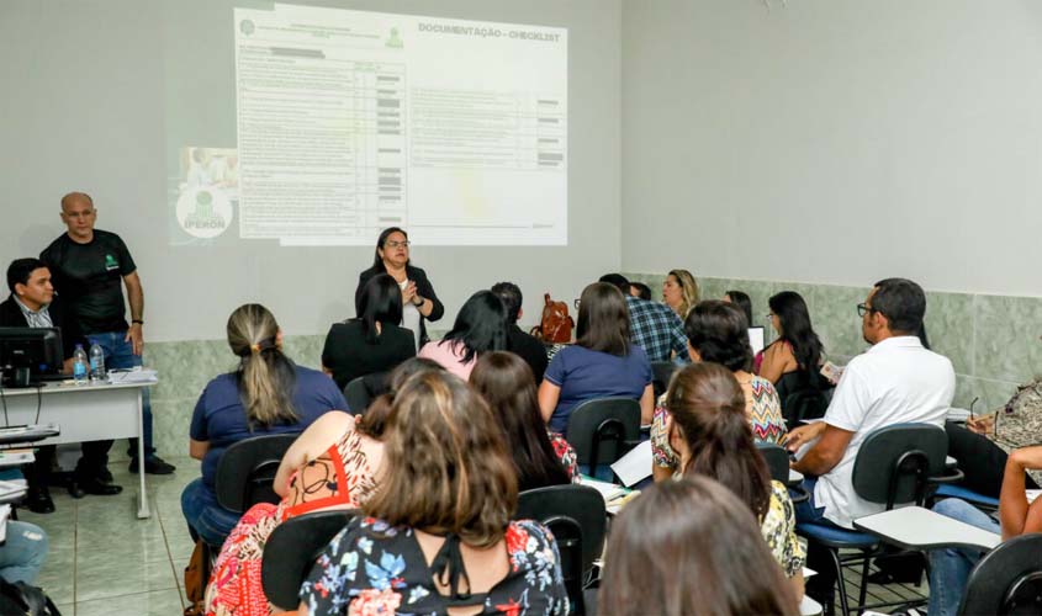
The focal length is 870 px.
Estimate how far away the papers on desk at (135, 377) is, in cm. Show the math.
Edges: (107, 375), (157, 376)
True span ≈ 27.1 cm
Span in pixels = √((157 − 107)² + (376 − 375)²) = 50 px
Distance from the camera = focal length × true span / span in pixels = 870 × 27.1 / 50 = 471.5 cm
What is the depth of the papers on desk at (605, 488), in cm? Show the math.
Edges: (578, 480), (629, 495)
True span ≈ 15.8 cm
Span in pixels = √((629 − 578)² + (495 − 480)²) = 53 px
Distance from the camera = focal length × true span / span in pixels = 870 × 15.8 / 53 = 259.4 cm
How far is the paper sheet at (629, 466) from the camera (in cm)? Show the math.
Edges: (612, 471), (651, 443)
True span ≈ 16.3 cm
Span in pixels = √((651 − 612)² + (471 − 443)²) = 48 px
Distance from the camera = focal length × true span / span in pixels = 870 × 16.3 / 48 = 295.4 cm
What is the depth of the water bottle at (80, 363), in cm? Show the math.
Edges: (80, 345), (80, 381)
True span ≈ 19.0 cm
Span in pixels = 381 − 345 = 36 px
Distance from the camera = focal length × true span / span in pixels = 870 × 19.0 / 36 = 459.2 cm
